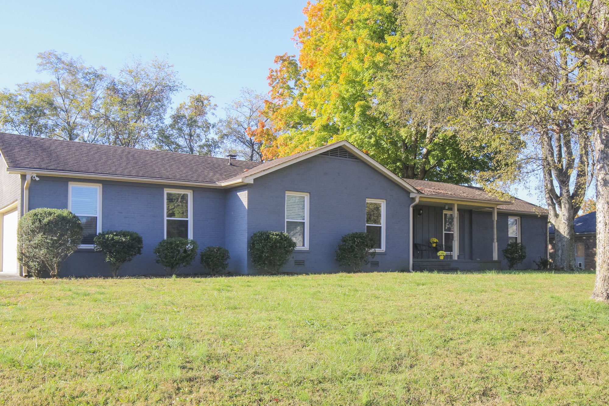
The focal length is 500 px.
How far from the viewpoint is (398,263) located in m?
17.8

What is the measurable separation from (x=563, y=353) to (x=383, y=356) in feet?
8.83

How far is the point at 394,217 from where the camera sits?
17.9m

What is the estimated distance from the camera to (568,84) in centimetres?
1004

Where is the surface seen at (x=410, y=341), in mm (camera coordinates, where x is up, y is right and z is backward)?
(-1858, 1419, -6727)

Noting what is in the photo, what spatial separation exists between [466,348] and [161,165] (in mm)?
12168

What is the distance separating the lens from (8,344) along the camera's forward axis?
18.6 feet

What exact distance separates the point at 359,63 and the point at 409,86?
430cm

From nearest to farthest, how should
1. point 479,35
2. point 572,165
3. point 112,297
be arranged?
1. point 112,297
2. point 479,35
3. point 572,165

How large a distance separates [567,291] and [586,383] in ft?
18.2

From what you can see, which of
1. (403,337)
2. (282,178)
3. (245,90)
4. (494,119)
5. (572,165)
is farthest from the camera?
(245,90)

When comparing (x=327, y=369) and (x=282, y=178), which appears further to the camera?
(x=282, y=178)

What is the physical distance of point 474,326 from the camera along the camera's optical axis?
759cm

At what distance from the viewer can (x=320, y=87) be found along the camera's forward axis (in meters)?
27.6

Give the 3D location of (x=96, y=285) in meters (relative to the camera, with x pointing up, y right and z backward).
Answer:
(-1.70, -4.26, -10.29)

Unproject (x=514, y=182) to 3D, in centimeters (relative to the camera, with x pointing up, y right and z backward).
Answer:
(69, 718, -1712)

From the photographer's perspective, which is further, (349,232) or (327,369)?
(349,232)

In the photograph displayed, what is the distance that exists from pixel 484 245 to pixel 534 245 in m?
4.10

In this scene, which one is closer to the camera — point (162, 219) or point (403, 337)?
point (403, 337)

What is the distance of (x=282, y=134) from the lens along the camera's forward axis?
29.3m

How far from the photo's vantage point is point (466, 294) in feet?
33.0

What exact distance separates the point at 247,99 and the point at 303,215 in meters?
28.6

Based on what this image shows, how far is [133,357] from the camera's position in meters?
5.49
